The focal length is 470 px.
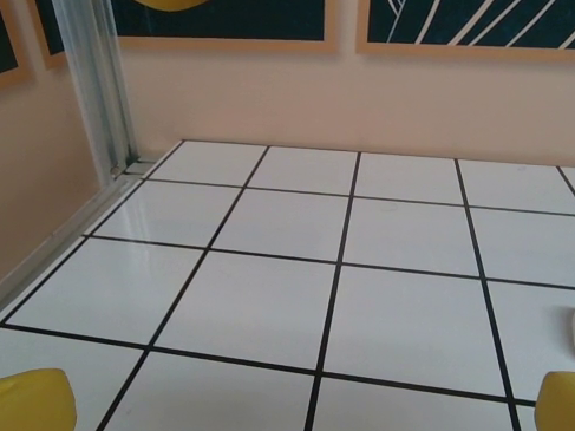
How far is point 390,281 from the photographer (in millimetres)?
318

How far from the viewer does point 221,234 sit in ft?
1.219

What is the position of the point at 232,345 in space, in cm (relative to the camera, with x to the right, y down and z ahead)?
(-3.2, 7.6, 27.1)

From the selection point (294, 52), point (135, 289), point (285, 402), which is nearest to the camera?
point (285, 402)

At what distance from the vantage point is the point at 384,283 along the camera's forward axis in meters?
0.315

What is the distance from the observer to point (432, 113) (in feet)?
1.549

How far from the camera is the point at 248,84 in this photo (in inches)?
19.45

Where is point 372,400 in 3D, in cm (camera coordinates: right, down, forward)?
(4.4, 9.5, 23.6)

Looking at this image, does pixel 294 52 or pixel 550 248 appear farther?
pixel 294 52

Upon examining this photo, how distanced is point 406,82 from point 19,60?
1.161ft

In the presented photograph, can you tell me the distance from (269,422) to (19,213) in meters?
0.310

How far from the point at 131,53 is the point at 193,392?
38.7 cm

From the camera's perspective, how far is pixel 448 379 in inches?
9.70

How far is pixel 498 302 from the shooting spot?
0.296m

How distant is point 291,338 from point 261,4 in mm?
328

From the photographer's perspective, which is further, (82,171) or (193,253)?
(82,171)

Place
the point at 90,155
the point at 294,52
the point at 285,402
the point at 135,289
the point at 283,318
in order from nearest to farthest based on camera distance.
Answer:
the point at 285,402 < the point at 283,318 < the point at 135,289 < the point at 294,52 < the point at 90,155

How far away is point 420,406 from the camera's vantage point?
23.2 centimetres

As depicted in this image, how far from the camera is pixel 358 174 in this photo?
0.458 m

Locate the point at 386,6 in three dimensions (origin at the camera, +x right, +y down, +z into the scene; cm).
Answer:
(9.2, -19.3, 43.1)

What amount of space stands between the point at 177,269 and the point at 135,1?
0.298 m

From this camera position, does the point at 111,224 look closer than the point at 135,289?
No

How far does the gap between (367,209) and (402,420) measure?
0.668 feet
